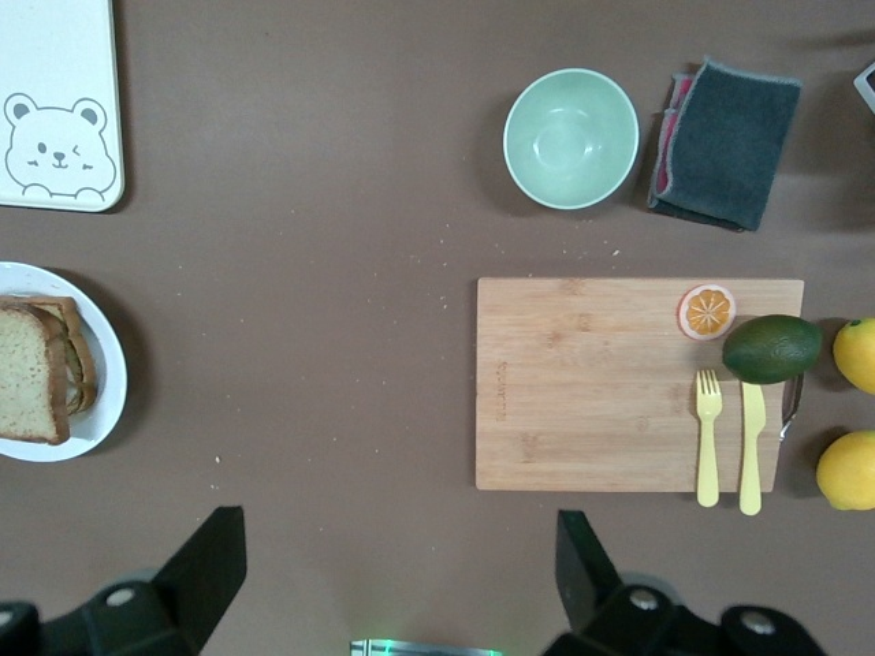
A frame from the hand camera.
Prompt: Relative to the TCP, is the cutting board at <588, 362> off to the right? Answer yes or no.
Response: yes

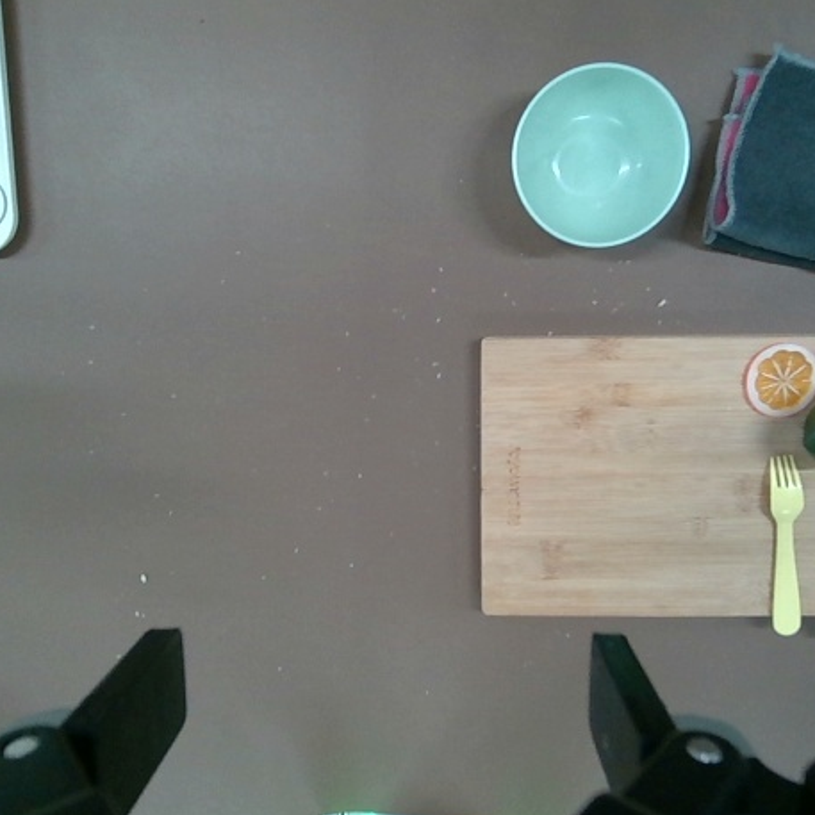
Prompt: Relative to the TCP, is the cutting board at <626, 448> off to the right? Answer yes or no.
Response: yes

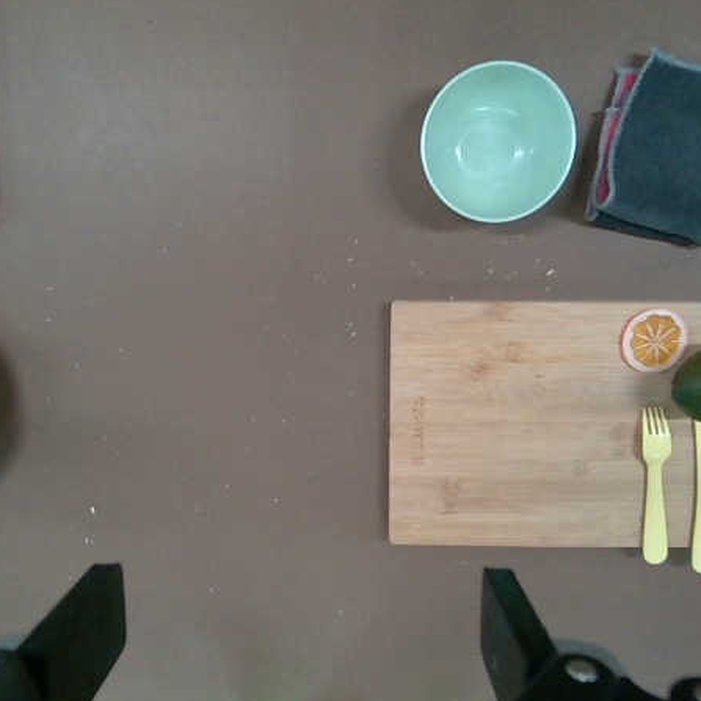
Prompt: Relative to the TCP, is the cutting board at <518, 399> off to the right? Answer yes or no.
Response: yes

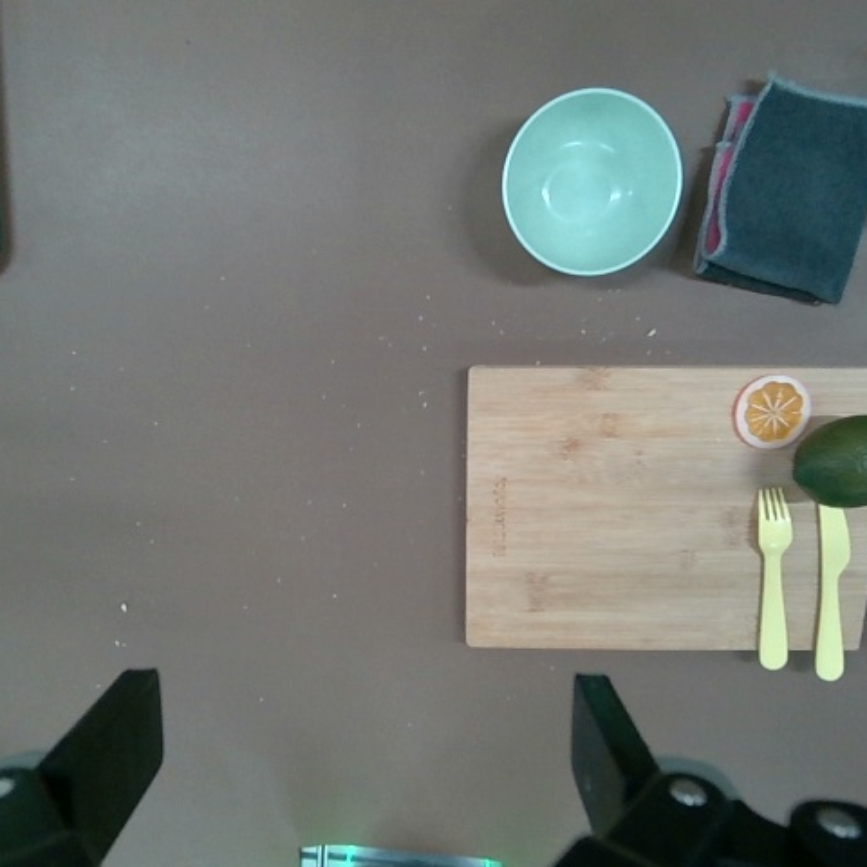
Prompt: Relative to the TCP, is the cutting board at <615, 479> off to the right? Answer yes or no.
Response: yes

